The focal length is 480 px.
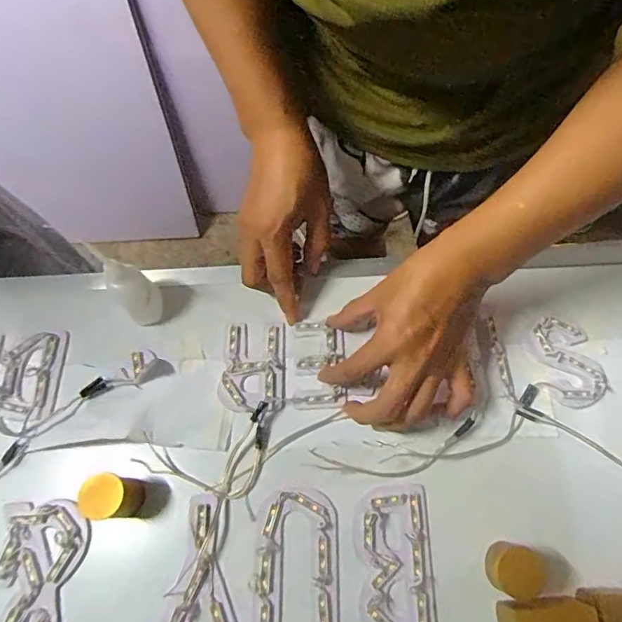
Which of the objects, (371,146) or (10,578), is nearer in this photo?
(10,578)

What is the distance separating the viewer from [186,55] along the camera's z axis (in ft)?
3.801

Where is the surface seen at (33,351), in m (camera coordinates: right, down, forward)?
(-0.251, 0.036, 0.464)

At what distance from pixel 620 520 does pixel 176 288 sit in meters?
0.439

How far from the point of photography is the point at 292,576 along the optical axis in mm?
372

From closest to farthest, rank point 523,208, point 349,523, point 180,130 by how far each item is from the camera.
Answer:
point 523,208, point 349,523, point 180,130

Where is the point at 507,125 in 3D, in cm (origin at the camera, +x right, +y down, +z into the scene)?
(16.9, -16.0, 40.1)

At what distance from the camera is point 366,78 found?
0.419m

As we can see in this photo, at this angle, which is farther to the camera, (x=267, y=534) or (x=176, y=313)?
(x=176, y=313)

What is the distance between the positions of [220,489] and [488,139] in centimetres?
37.7

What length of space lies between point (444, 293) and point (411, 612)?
236mm

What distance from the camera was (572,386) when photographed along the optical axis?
40.1 centimetres

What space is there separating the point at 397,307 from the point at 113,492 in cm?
25.1

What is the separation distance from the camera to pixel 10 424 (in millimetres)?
435

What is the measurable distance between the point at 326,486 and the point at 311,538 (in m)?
0.039

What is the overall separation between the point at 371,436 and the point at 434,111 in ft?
0.945

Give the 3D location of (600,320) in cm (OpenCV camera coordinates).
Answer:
(26.7, 0.9, 42.6)

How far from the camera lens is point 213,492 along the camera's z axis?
400mm

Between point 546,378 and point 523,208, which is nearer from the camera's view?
point 523,208

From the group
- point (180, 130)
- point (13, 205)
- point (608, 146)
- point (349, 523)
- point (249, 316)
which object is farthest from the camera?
point (180, 130)

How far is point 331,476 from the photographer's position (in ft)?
1.310

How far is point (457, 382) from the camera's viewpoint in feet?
1.255

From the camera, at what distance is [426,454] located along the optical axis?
0.394 metres
